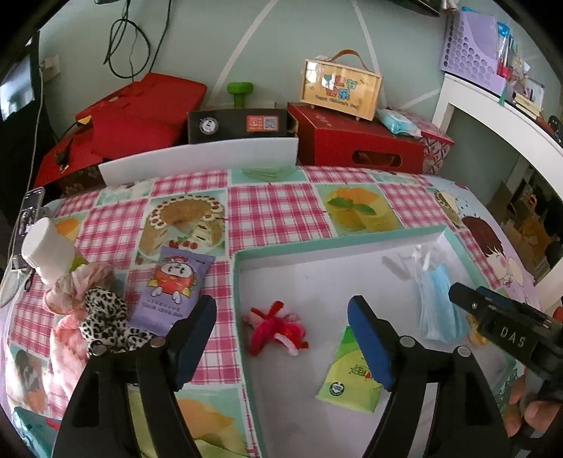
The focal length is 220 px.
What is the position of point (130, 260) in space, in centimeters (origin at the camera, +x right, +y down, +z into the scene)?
(-17.8, 2.2, 21.0)

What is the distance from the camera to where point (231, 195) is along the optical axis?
0.938 ft

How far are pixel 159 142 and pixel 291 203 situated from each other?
10.48 inches

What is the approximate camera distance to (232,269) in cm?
17.8

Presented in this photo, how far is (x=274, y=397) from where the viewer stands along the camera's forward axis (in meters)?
0.14

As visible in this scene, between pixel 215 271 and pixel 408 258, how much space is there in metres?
0.23

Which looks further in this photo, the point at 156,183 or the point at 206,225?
the point at 156,183

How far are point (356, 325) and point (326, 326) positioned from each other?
92 millimetres

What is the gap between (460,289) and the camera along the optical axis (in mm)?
136

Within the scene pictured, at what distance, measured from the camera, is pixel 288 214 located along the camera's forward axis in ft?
0.90

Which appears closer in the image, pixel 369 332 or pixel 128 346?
pixel 369 332

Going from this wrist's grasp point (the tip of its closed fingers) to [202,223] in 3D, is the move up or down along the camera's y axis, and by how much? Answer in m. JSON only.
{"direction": "up", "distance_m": 0.058}

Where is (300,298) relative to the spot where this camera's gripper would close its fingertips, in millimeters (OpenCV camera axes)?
(19, 18, 67)

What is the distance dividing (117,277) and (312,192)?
0.28 m

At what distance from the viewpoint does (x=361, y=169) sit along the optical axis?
0.37m

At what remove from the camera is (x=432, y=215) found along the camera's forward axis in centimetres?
30.5

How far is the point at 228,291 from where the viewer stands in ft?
0.66

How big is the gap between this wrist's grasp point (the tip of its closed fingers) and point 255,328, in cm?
4.3

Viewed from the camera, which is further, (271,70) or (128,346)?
(271,70)

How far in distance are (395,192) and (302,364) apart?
31.0cm

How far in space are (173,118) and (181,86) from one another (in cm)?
20.3

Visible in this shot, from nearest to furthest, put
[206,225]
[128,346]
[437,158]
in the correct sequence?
[128,346], [206,225], [437,158]

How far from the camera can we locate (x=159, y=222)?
0.25 metres

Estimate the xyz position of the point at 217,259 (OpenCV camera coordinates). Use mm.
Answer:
(-66, 18, 222)

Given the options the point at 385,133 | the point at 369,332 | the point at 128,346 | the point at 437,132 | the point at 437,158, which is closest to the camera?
the point at 369,332

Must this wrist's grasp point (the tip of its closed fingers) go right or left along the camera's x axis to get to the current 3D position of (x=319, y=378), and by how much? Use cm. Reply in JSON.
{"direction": "right", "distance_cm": 3.2}

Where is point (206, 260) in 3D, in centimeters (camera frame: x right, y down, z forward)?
(-7.6, 1.9, 21.2)
